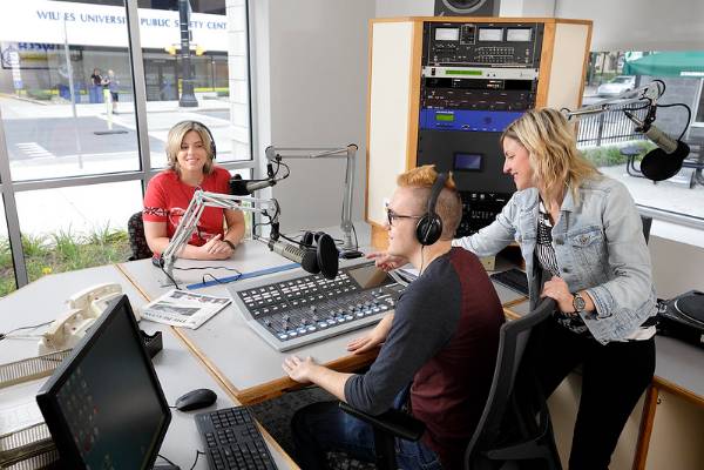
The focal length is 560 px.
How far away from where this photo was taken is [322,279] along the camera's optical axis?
2029mm

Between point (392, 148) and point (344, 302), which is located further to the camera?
point (392, 148)

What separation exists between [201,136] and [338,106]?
5.14 feet

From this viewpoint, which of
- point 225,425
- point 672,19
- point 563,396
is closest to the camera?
point 225,425

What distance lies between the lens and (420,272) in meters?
1.50

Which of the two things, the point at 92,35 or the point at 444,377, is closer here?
the point at 444,377

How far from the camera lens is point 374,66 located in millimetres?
2693

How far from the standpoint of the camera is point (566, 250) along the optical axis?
1757mm

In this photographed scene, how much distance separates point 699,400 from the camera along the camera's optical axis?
62.6 inches

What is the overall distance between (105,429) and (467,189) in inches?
77.3

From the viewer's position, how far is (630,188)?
3053 millimetres

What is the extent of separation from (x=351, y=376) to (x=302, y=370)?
14 cm

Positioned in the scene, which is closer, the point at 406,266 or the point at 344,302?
the point at 344,302

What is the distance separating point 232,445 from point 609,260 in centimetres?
117

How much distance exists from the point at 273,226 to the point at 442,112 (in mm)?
1156

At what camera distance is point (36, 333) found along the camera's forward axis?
1.74 m

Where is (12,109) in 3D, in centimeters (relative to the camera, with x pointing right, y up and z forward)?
(-188, 69, 312)

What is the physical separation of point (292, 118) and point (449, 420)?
271 cm

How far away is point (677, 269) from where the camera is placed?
2551 mm

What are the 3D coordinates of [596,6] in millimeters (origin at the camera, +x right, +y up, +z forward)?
(1246, 1162, 2875)

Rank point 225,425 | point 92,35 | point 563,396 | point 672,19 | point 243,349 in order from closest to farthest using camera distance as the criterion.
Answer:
1. point 225,425
2. point 243,349
3. point 563,396
4. point 672,19
5. point 92,35

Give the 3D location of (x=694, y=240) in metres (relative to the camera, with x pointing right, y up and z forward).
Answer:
(1.57, -0.02, 2.60)

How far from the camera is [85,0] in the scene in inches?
126
